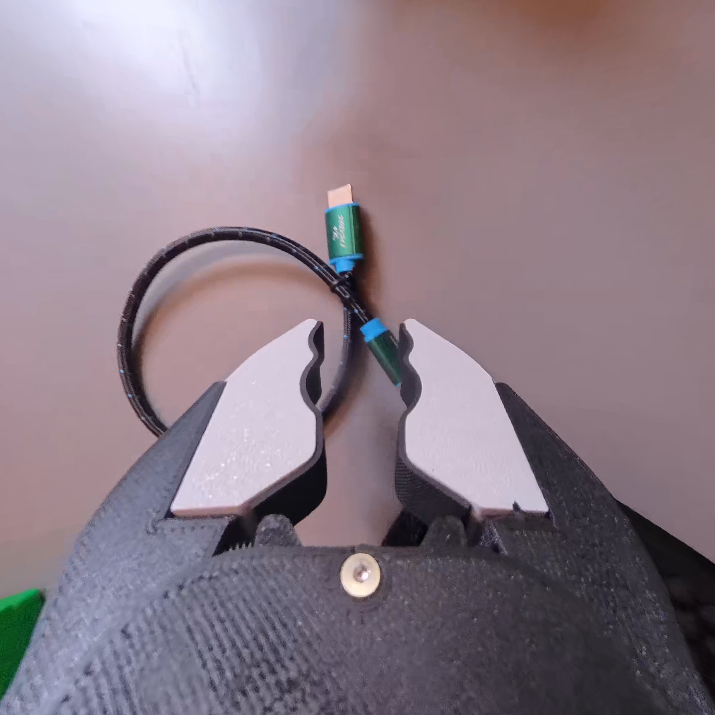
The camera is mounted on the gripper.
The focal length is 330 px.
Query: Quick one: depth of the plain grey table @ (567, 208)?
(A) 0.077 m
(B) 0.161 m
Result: (B)
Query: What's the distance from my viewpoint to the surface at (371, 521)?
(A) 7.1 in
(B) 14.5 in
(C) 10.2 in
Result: (A)
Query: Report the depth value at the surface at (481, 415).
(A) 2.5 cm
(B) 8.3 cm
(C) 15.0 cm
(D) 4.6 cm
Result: (B)
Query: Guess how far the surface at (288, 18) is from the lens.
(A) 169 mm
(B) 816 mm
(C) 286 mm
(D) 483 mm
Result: (A)
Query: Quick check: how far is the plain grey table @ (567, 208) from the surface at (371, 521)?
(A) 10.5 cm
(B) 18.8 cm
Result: (B)
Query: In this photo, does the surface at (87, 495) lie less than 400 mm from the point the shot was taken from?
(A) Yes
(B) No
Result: (A)
